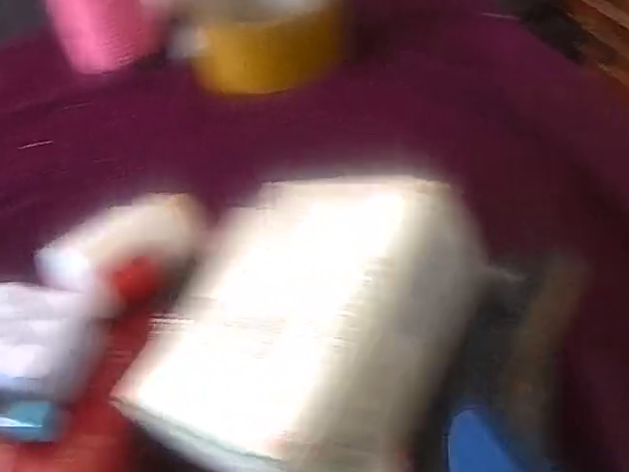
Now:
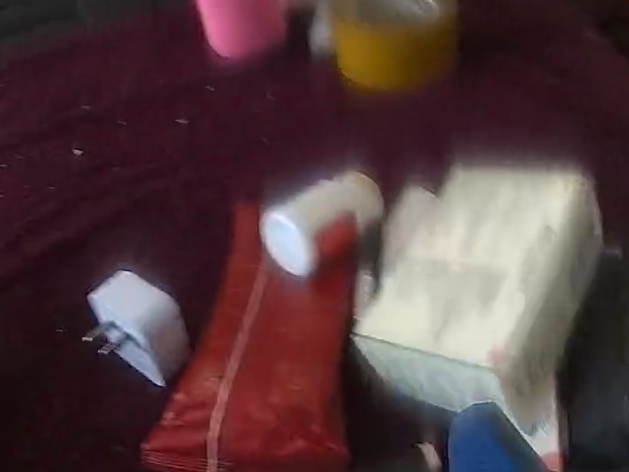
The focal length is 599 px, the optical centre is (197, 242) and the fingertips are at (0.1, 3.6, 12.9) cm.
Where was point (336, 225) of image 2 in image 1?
[131, 261]
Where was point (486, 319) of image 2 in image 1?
[269, 391]
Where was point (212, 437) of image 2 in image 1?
out of view
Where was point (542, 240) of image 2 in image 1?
[365, 276]
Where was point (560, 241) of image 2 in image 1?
[391, 276]
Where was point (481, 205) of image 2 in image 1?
[290, 234]
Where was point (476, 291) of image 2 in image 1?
[256, 352]
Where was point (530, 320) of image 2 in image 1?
[339, 387]
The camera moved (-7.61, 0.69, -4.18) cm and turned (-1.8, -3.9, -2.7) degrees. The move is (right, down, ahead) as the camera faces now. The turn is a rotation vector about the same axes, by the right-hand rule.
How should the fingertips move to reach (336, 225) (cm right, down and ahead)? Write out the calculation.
Match in image 1: (131, 261)
Lens distortion: small
With the camera's turn undone = (131, 261) rotated by (1.8, 3.9, 2.7) degrees = (172, 240)
Disparity in x = 172 - 336 = -164 px
Pixels from centre = 172 - 197 = -25 px
Depth = (focal length * move right - pixels from centre * move ahead) / disparity = (599 * (-7.61) - (-25) * (-4.18)) / (-164) = (-4558.39 - 104.5) / (-164) = -4662.89 / (-164) = 28.4 cm
Right of the camera = (x - centre x) * depth / focal length = (336 - 197) * 28.4 / 599 = 6.6 cm
Down from the camera = (y - centre y) * depth / focal length = (225 - 242) * 28.4 / 599 = -0.8 cm
Offset = (right, down, depth) - fingertips = (6.6, -0.8, 28.4) - (0.1, 3.6, 12.9) = (6.5, -4.4, 15.5) cm
Between the fingers? no
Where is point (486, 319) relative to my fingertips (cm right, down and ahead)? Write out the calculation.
Match in image 1: (269, 391)
Lens distortion: too large to triangulate
Estimated depth ~ 20.0 cm
Right of the camera ~ 10.6 cm
Down from the camera ~ 2.8 cm
Offset = (right, down, depth) - fingertips = (10.6, 2.8, 20.0) - (0.1, 3.6, 12.9) = (10.5, -0.8, 7.1) cm
Between the fingers? no
